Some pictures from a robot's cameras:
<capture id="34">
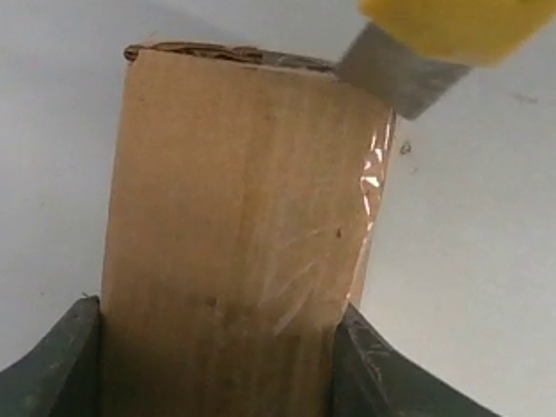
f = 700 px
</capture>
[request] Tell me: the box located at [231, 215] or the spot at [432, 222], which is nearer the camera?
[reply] the box located at [231, 215]
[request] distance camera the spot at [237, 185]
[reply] about 12.8 cm
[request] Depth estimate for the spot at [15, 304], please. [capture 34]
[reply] about 24.0 cm
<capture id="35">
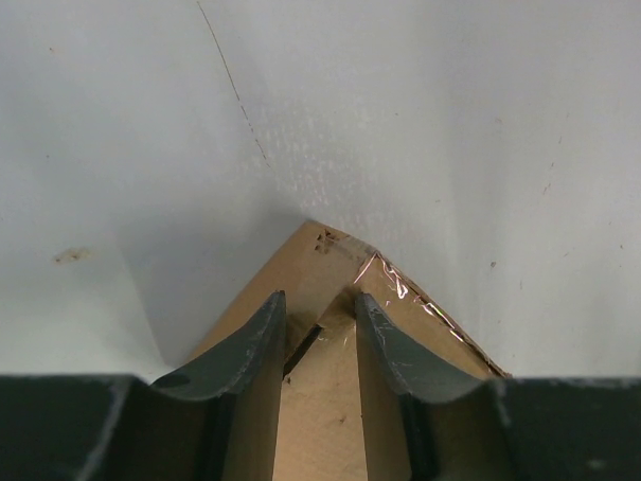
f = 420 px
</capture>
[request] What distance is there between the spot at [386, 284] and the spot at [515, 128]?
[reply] about 13.7 cm
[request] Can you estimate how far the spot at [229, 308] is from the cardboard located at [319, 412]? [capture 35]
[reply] about 5.9 cm
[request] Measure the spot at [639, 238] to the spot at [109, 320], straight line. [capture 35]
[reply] about 38.0 cm
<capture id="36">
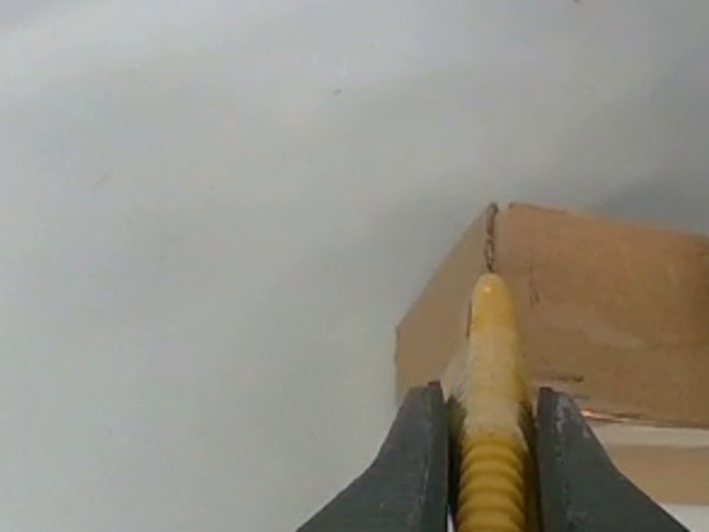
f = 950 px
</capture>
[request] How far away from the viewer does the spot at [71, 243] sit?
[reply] about 29.6 cm
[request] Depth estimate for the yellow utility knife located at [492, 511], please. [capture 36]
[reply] about 10.5 cm
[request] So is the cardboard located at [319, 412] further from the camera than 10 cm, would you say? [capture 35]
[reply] yes
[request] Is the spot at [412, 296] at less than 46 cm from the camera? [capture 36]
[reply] yes
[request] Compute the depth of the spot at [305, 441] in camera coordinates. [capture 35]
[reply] about 15.4 cm
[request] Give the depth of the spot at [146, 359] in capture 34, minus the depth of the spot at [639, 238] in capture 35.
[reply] -19.5 cm
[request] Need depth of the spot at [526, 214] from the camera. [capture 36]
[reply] about 21.0 cm
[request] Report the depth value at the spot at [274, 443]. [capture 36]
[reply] about 28.4 cm
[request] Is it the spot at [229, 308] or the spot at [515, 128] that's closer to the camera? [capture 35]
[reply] the spot at [229, 308]
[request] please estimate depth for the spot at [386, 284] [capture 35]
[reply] about 15.3 cm
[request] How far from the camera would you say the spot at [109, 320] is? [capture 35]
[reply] about 16.0 cm
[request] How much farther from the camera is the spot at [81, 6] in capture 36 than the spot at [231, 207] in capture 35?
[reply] 15.1 cm
